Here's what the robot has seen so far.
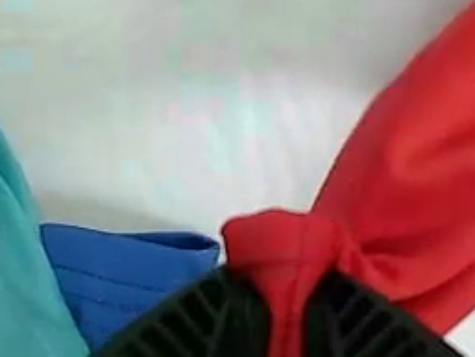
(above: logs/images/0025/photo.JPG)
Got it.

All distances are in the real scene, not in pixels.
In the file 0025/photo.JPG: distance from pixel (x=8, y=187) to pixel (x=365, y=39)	104 mm
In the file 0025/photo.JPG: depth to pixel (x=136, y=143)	244 mm
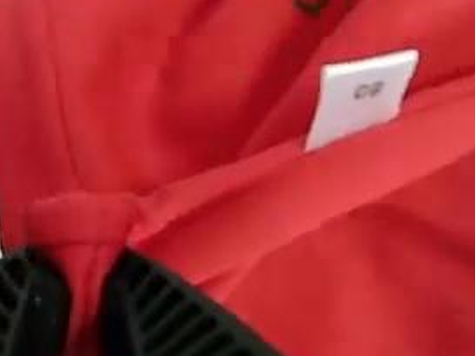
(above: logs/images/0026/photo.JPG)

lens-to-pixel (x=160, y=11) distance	195 mm
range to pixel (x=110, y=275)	126 mm
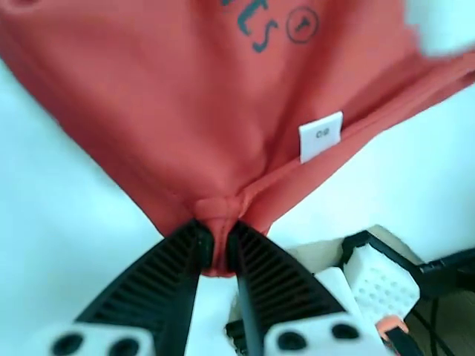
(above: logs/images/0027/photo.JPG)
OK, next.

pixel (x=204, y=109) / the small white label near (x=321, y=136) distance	52 mm
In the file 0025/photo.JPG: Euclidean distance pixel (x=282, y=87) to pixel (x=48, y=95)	68 mm
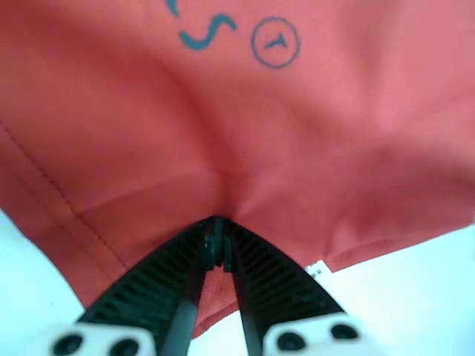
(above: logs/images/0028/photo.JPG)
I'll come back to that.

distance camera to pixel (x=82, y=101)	106 mm
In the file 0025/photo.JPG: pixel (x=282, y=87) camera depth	229 mm
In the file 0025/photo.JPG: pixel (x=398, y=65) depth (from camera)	220 mm
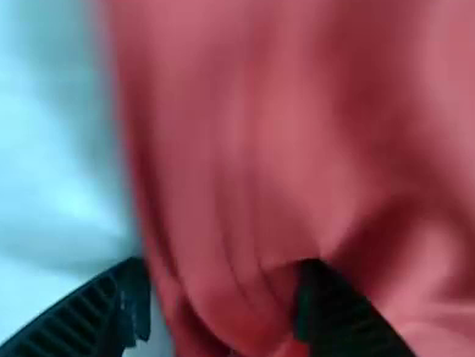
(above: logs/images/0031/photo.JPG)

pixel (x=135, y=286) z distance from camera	120 mm
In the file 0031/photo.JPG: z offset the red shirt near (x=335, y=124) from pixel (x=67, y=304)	23 mm
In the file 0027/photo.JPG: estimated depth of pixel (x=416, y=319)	259 mm
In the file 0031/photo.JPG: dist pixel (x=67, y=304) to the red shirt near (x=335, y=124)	71 mm
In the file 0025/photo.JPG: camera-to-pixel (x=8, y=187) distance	234 mm
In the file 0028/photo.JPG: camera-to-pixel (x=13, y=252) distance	118 mm
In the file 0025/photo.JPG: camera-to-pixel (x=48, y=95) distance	247 mm
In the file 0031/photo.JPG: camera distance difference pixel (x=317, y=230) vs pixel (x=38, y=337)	41 mm
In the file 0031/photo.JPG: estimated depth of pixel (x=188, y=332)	139 mm
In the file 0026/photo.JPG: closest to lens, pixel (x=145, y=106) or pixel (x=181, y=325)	pixel (x=181, y=325)
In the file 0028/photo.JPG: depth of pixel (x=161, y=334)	78 mm
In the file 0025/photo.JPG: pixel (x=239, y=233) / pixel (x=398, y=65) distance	103 mm
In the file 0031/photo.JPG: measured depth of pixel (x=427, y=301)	145 mm
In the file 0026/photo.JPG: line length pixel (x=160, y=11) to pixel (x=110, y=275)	90 mm
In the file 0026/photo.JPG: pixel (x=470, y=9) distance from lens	188 mm
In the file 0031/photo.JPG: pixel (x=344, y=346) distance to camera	101 mm
